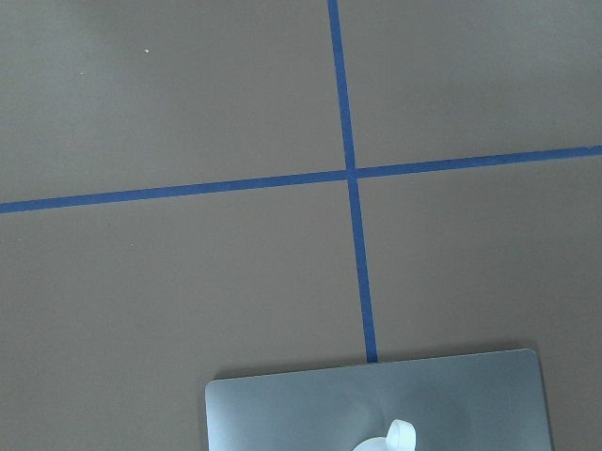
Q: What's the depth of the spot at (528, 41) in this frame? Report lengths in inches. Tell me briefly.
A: Estimated at 17.5 inches.
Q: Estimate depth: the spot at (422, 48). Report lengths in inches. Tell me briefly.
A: The spot at (422, 48) sits about 17.5 inches away.
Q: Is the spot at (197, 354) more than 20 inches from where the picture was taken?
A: no
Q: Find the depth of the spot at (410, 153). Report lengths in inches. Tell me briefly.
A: I'd estimate 17.1 inches.
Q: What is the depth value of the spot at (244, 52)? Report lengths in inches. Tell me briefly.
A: Estimated at 17.7 inches.
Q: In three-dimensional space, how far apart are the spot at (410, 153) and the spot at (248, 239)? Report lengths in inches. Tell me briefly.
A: Somewhere around 7.1 inches.
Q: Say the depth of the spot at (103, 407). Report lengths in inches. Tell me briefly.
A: Estimated at 16.2 inches.
